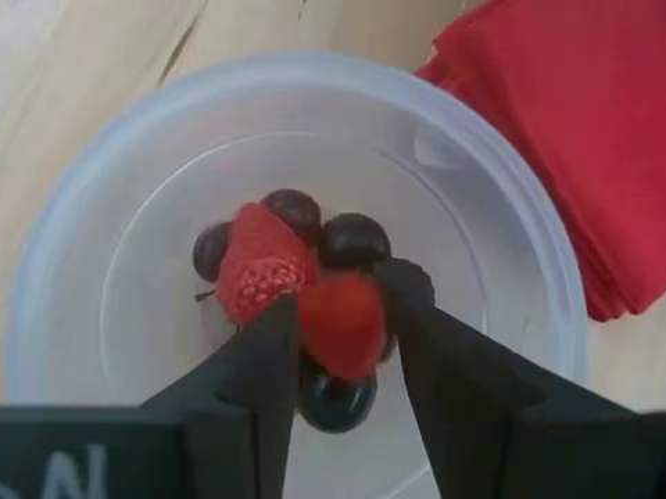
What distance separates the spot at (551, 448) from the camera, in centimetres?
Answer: About 5.1 cm.
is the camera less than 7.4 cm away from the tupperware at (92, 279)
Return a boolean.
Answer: False
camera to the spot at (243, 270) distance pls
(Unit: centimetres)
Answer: It's 12.4 cm away.
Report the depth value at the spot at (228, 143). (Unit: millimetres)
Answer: 165 mm, roughly.
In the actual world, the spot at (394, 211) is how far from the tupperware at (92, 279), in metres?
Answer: About 0.115 m apart.
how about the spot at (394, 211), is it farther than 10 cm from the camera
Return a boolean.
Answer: True
